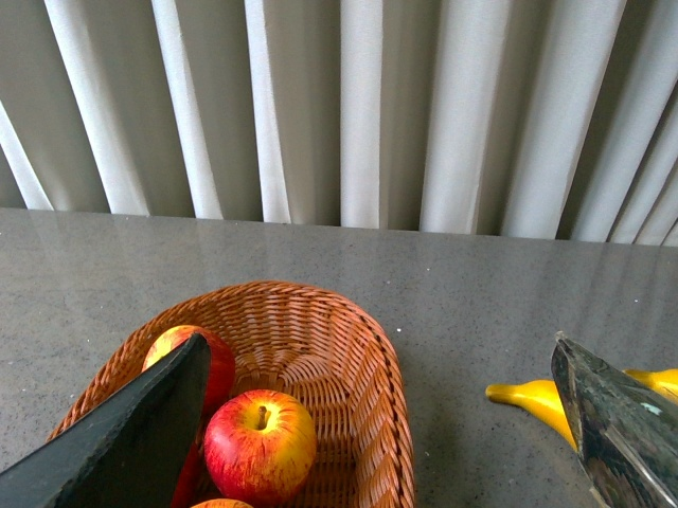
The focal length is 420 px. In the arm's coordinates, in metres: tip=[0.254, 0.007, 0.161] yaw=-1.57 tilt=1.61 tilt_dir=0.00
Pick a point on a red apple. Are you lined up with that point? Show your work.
Red apple: at (260, 436)
Spot straight below the gripper: below the picture
Offset right in the picture ≈ -0.053 m
Offset up in the picture ≈ 0.100 m
Picture right, in the arm's axes = (cos(yaw), sin(yaw)) = (cos(-1.57), sin(-1.57)) = (0.001, -1.000)
Picture up, in the arm's axes = (-sin(yaw), cos(yaw)) = (1.000, 0.001)
Move = offset right × picture right + offset up × picture up = -0.053 × (0.001, -1.000) + 0.100 × (1.000, 0.001) = (0.100, 0.053) m
New position = tip + move = (0.254, 0.007) + (0.100, 0.053) = (0.354, 0.060) m
Length of the move = √(0.100² + 0.053²) = 0.113 m
Lined up (within 0.02 m)? 0.113 ≥ 0.02, so no
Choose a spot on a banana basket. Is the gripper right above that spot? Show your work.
Banana basket: at (302, 341)
Spot straight below the gripper: below the picture
Offset right in the picture ≈ -0.039 m
Offset up in the picture ≈ 0.257 m
Picture right, in the arm's axes = (cos(yaw), sin(yaw)) = (cos(-1.57), sin(-1.57)) = (0.001, -1.000)
Picture up, in the arm's axes = (-sin(yaw), cos(yaw)) = (1.000, 0.001)
Move = offset right × picture right + offset up × picture up = -0.039 × (0.001, -1.000) + 0.257 × (1.000, 0.001) = (0.257, 0.039) m
New position = tip + move = (0.254, 0.007) + (0.257, 0.039) = (0.511, 0.046) m
Length of the move = √(0.257² + 0.039²) = 0.260 m
Lined up (within 0.02 m)? 0.260 ≥ 0.02, so no
